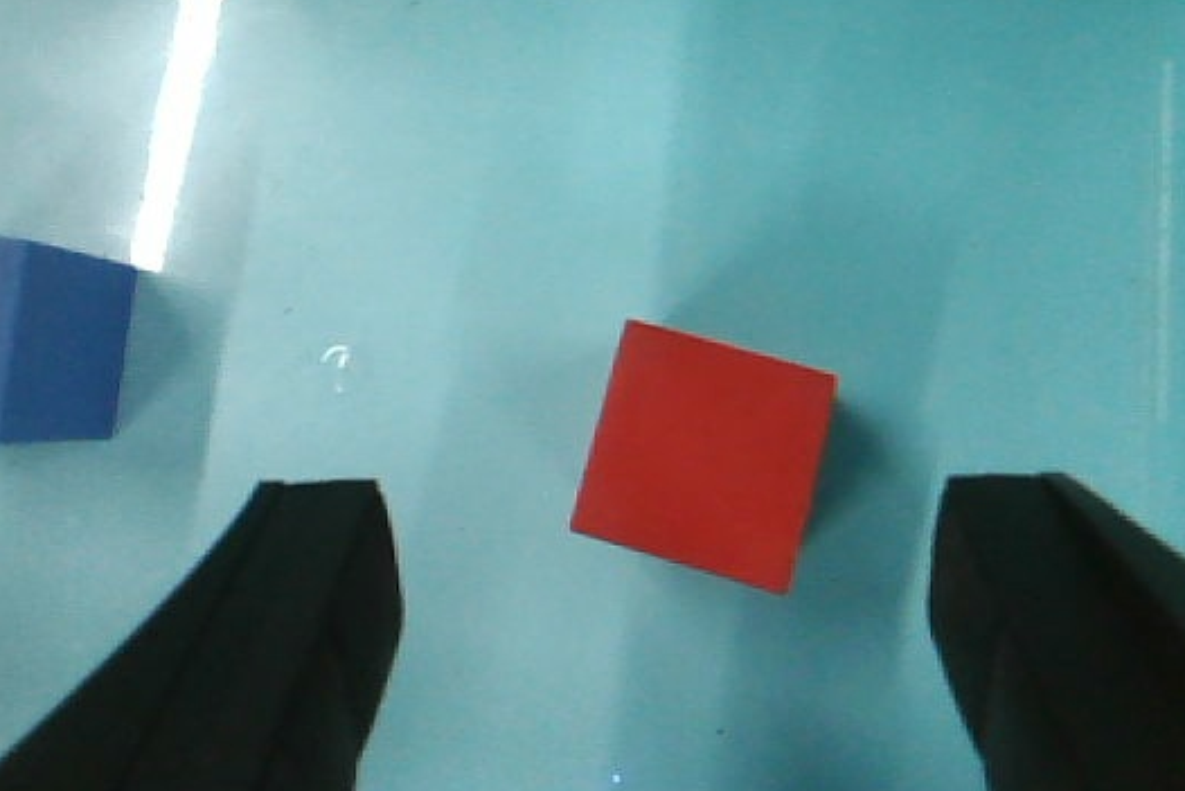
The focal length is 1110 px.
From the image, the width of the red cube seen at (706,454) is estimated at 1.4 inches.
The estimated depth of the blue cube seen at (21,339) from the camera is 7.6 inches.
